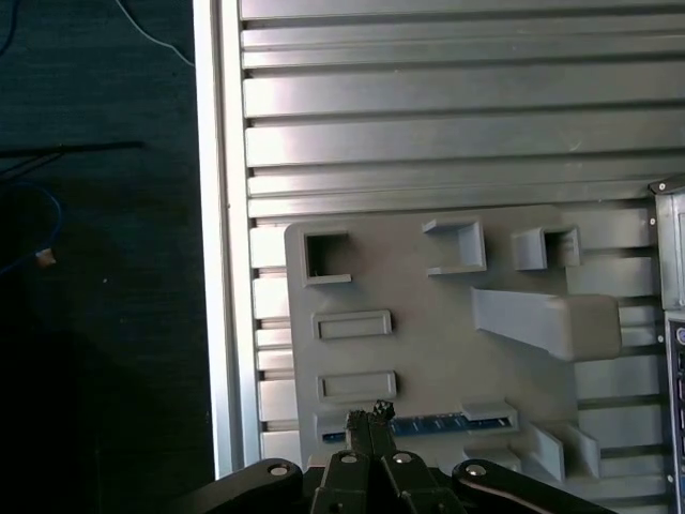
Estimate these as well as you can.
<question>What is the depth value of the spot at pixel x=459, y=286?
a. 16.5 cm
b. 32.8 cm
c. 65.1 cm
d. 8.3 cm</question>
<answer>b.</answer>
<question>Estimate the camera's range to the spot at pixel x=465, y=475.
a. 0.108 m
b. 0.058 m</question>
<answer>a.</answer>
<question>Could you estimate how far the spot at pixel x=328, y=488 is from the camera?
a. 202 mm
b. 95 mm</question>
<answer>b.</answer>
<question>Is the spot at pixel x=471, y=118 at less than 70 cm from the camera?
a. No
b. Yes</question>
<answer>b.</answer>
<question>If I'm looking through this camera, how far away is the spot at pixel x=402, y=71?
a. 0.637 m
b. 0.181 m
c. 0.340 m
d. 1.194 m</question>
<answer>c.</answer>
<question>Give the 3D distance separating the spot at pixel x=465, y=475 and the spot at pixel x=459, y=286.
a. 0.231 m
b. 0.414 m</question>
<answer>a.</answer>
